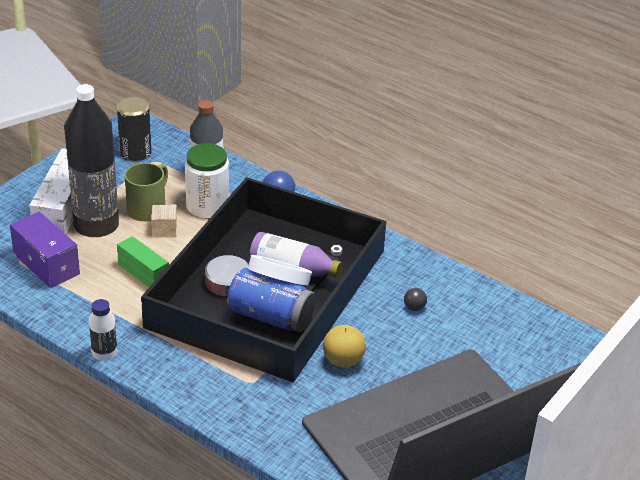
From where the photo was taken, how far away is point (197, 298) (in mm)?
2437

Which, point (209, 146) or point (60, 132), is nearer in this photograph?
point (209, 146)

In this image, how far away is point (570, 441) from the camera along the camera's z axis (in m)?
1.77

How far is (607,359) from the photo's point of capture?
1.75 m

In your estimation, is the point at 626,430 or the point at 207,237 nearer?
the point at 626,430

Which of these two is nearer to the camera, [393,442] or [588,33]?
[393,442]

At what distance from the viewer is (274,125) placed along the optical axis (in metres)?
4.20

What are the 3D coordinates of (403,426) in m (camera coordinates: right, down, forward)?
(0.138, 0.309, 2.197)

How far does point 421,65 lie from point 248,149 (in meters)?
0.77

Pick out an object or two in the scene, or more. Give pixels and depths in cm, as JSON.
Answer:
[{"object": "can", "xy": [222, 273], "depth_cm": 244.0}]

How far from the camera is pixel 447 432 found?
6.353ft

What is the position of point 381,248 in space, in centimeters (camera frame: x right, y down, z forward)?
(11.8, 1.6, 254.6)

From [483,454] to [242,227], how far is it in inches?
29.84

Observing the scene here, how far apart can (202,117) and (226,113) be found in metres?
1.64

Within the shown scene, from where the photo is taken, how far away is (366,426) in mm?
2194

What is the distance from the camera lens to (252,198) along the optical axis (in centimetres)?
262.8

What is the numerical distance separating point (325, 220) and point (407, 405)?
0.49m

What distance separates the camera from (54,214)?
2.53 metres
